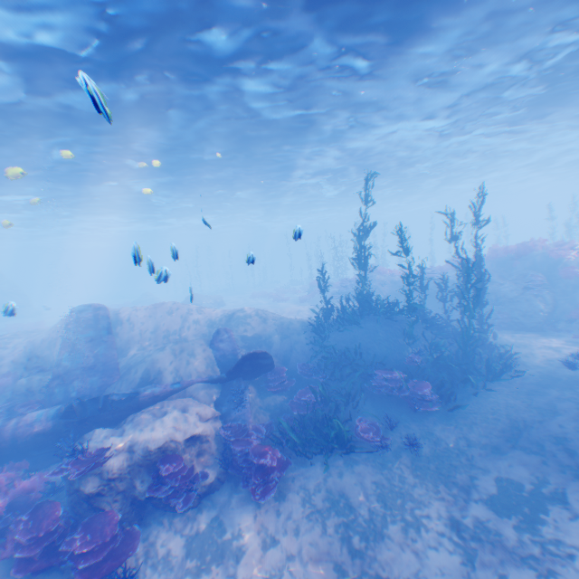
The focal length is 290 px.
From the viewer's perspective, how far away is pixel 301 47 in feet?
33.8

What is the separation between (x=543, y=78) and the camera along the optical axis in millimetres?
14164

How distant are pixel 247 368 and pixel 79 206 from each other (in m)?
31.3

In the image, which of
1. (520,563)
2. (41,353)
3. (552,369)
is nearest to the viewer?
(520,563)

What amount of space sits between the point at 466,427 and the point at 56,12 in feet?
55.3

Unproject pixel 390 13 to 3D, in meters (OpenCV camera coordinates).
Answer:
(3.19, -8.74, 9.16)

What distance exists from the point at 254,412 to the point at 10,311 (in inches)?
395

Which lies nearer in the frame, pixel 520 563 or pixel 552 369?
pixel 520 563

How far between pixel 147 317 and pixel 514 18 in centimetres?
2042

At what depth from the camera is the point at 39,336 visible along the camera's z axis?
17.6m

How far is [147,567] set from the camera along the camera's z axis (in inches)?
277

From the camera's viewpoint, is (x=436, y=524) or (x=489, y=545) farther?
(x=436, y=524)

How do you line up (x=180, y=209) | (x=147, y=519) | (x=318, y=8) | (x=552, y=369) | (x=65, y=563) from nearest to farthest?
(x=65, y=563) < (x=147, y=519) < (x=318, y=8) < (x=552, y=369) < (x=180, y=209)

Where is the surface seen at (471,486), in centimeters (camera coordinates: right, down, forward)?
(463, 500, 735)

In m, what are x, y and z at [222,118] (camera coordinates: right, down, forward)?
(-3.46, -8.80, 14.87)

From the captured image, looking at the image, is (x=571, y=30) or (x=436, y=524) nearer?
(x=436, y=524)

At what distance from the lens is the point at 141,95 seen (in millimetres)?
12195

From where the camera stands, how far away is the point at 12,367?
627 inches

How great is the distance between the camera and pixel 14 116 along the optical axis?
12781mm

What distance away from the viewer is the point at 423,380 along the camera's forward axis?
1066cm

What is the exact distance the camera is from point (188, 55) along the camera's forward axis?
10125mm

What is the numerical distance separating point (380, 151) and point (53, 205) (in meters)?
32.3

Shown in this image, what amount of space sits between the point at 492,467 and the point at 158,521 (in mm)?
9158
